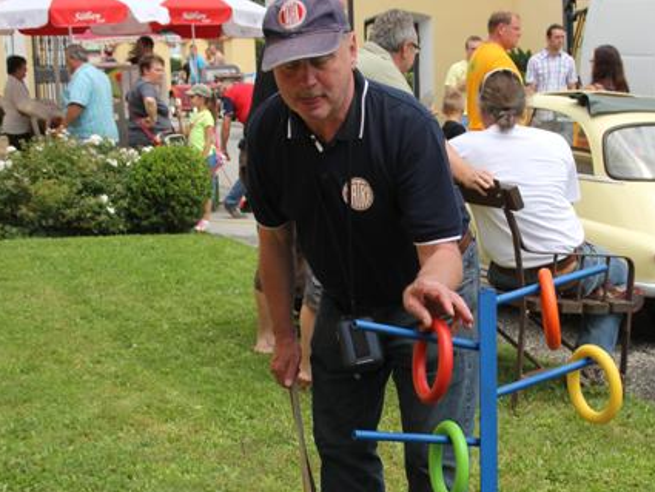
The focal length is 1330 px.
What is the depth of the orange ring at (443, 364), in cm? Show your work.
Edges: (435, 320), (435, 403)
True size ≈ 18.0 cm
Apparent size = 403 - 320 = 83 px
Distance from the camera = focal length * true size / apparent size = 1330 * 18.0 / 83 = 288.4 cm
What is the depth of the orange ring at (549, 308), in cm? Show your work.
Edges: (544, 267), (554, 350)
True size ≈ 18.6 cm
Apparent size = sqrt((554 - 544)^2 + (350 - 267)^2) = 84 px
Distance from the camera = focal length * true size / apparent size = 1330 * 18.6 / 84 = 294.5 cm
